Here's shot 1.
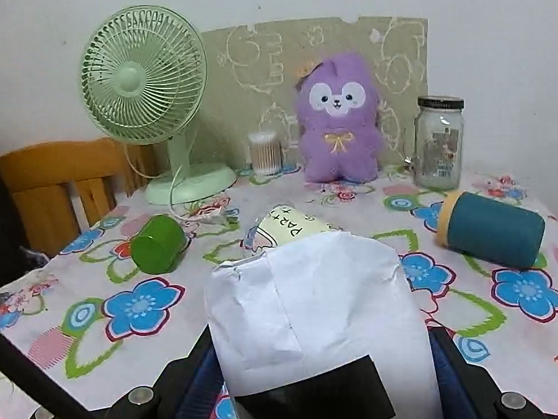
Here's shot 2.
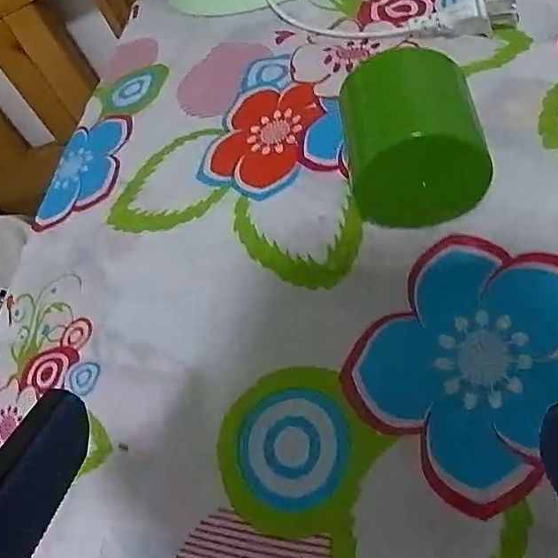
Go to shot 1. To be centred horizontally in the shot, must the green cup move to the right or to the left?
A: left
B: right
B
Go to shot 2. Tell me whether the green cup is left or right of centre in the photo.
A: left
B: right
B
